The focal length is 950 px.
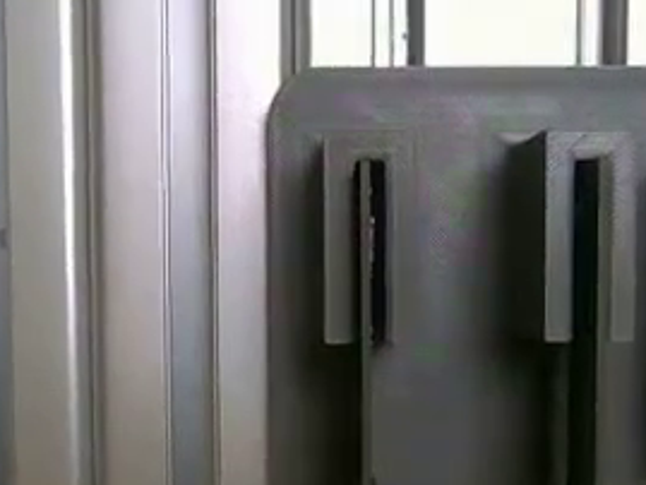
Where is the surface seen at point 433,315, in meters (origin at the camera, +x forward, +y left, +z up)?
(0.179, -0.021, -0.014)

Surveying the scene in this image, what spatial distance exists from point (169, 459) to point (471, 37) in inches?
3.98

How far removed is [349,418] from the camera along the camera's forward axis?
0.180 metres

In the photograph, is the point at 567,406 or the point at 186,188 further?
the point at 186,188

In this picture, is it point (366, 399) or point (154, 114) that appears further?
point (154, 114)

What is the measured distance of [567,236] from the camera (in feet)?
0.517

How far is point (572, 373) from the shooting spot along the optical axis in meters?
0.161

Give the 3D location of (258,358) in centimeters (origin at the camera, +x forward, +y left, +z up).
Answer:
(18.2, 1.3, -2.3)

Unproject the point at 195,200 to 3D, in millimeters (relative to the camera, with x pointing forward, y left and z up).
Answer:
(185, 25, 8)

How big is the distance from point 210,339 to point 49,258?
3.5cm

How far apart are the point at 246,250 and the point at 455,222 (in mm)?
40

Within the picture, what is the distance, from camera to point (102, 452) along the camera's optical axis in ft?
0.599

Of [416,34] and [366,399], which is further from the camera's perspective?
[416,34]

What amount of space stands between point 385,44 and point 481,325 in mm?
58

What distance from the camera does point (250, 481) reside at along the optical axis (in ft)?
0.595

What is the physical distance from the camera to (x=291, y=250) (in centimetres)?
18.1

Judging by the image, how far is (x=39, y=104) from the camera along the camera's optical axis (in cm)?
18.4

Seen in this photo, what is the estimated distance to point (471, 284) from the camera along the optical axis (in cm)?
18.0

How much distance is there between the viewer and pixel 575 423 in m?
0.159

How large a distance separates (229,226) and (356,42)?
4.3cm

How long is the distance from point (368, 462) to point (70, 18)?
10.2 cm
